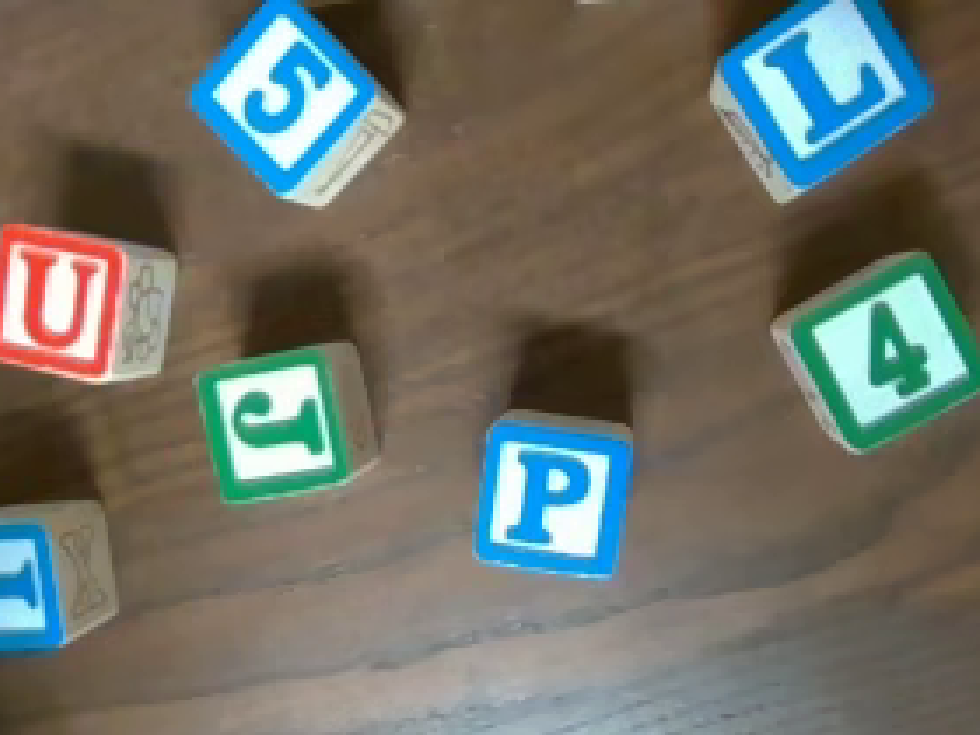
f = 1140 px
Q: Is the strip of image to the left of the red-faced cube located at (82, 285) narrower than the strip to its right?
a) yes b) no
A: a
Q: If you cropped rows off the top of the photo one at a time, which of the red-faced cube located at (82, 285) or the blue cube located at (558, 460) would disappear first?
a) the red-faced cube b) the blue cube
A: a
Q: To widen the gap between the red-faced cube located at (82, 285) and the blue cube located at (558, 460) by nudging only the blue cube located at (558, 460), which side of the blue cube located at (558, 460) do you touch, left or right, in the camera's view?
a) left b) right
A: a
